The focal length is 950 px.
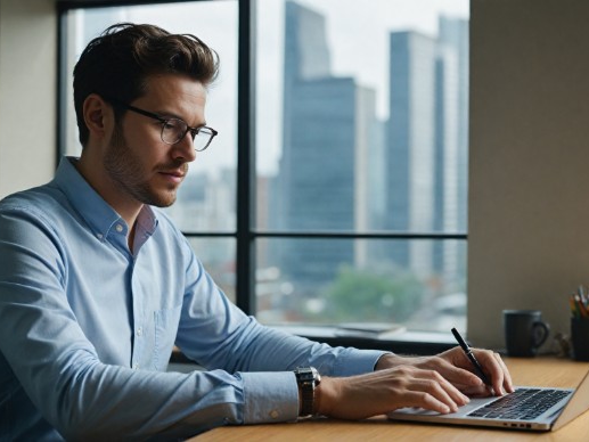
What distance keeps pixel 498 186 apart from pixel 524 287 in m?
0.34

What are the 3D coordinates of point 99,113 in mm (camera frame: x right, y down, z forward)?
(-396, -219, 1930)

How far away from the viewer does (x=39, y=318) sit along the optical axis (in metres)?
1.53

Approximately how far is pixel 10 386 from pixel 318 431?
62cm

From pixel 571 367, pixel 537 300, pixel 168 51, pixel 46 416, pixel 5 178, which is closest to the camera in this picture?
pixel 46 416

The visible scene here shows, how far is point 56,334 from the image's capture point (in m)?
1.53

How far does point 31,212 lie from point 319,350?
665 mm

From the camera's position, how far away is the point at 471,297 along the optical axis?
3202 mm

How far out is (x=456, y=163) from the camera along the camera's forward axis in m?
3.62

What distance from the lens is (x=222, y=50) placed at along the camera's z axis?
3846 millimetres

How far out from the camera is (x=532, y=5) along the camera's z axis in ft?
10.2

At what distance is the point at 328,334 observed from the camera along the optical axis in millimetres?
3460

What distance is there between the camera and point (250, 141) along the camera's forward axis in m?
3.72

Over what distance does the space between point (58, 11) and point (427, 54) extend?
160 cm

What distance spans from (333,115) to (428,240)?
685 mm

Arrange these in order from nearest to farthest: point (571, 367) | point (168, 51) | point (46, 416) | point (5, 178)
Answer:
point (46, 416) → point (168, 51) → point (571, 367) → point (5, 178)

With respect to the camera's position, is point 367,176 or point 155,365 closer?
point 155,365

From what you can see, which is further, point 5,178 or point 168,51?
point 5,178

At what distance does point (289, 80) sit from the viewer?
156 inches

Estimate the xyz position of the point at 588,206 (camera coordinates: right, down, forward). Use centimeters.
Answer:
(94, -5, 304)

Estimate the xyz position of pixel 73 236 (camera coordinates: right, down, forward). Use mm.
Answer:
(-419, 29, 1799)

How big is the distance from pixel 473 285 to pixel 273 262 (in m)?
0.97

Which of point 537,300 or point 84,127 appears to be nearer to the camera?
point 84,127
